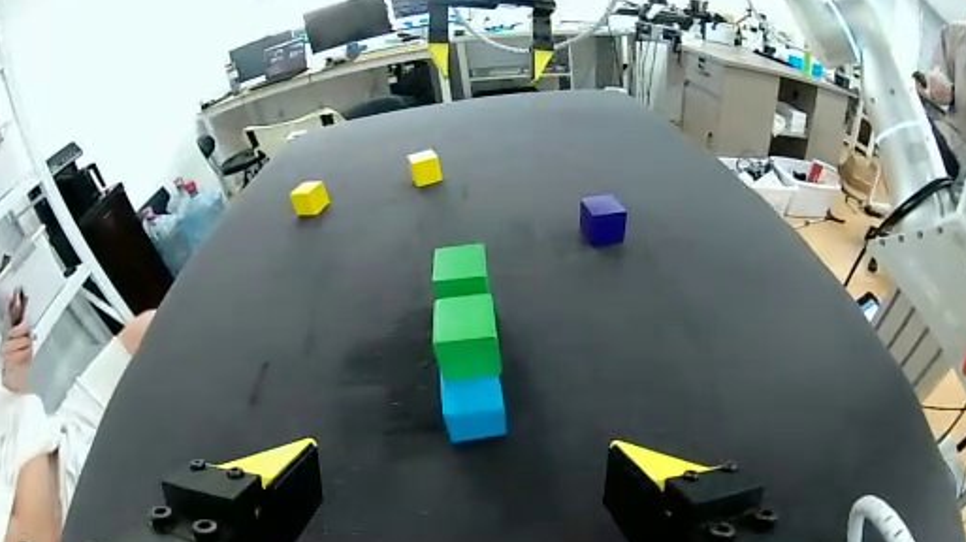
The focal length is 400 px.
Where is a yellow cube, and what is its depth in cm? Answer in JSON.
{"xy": [311, 198], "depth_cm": 41.6}
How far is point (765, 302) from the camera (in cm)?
24.1
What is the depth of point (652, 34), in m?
1.754
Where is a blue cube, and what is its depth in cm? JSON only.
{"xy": [473, 401], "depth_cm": 19.1}
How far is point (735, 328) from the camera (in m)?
0.230
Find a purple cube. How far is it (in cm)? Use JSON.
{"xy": [603, 217], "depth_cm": 29.7}
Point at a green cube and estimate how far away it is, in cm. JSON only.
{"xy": [466, 345], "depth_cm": 18.5}
